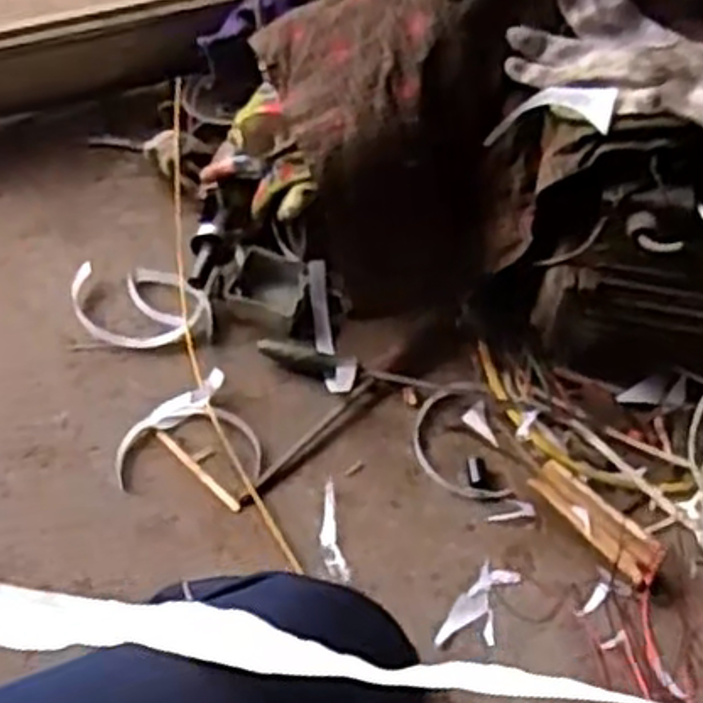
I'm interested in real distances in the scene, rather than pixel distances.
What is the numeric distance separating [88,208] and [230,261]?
18.6 centimetres

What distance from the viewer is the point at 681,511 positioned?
965mm

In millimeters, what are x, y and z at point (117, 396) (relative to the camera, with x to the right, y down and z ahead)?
(-220, 43, 1030)

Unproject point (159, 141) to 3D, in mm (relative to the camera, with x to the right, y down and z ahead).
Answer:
(-205, -225, 1182)

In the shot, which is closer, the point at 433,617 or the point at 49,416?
the point at 433,617

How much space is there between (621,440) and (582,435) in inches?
1.44

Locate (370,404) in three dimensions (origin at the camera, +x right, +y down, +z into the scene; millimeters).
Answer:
(19, 51, 1033)

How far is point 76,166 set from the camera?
121.3 centimetres

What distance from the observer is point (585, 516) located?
0.943 meters

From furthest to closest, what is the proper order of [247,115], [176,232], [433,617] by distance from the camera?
[176,232] → [247,115] → [433,617]

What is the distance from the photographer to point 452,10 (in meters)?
0.962

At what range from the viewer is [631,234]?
0.938 meters

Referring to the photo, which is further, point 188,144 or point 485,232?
point 188,144

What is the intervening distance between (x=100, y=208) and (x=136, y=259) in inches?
3.63

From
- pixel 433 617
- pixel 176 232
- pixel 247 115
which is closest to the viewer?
pixel 433 617

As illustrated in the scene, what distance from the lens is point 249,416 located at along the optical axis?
1024 mm

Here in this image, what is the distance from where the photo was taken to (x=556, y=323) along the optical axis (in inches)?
40.01

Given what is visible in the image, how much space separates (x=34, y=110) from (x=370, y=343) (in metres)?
0.488

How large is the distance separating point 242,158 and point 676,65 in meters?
0.395

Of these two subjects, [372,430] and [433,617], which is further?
[372,430]

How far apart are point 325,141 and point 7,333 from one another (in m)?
0.374

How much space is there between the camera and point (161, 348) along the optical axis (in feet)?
3.475

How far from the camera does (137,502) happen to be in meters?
0.974
